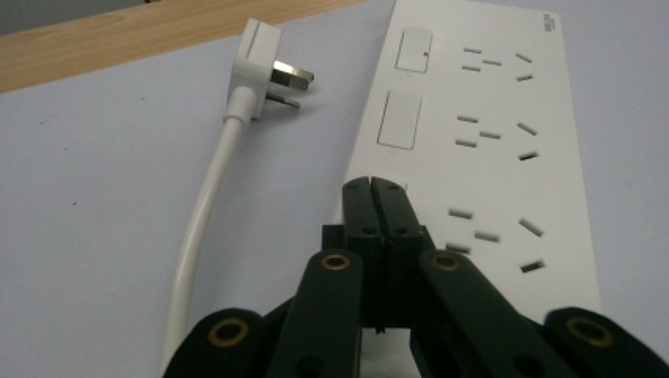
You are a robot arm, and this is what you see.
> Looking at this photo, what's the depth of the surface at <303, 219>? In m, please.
0.144 metres
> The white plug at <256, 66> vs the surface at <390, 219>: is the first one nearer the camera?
no
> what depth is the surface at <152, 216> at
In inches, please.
5.7 inches
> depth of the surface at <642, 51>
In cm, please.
19.6 centimetres
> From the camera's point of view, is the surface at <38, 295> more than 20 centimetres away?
no
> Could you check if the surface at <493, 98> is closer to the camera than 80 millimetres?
no
